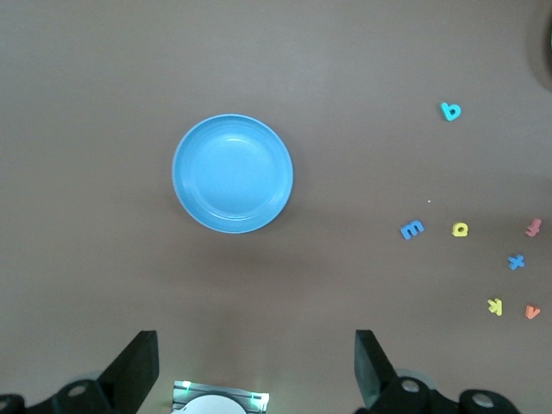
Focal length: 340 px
the spot at pixel (34,47) depth from viewpoint - 522 millimetres
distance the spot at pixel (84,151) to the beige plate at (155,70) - not in frame
blue plate (x, y) - (232,172)
camera range to the spot at pixel (23,79) - 533 millimetres
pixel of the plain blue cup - not found
